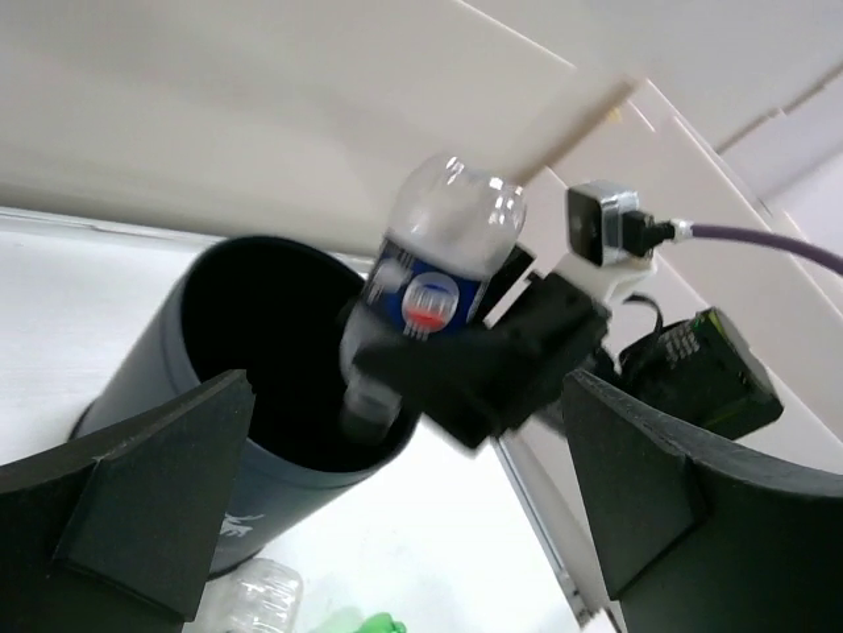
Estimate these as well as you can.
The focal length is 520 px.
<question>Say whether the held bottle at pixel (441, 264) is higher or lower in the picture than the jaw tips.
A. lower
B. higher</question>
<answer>B. higher</answer>
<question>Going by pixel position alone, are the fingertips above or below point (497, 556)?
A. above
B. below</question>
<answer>A. above</answer>
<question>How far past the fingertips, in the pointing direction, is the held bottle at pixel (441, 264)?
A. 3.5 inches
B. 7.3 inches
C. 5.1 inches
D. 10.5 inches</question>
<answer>A. 3.5 inches</answer>
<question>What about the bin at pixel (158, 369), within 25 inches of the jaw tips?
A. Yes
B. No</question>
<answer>A. Yes</answer>
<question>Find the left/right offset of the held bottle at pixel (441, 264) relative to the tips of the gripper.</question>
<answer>Right 0.5 inches</answer>
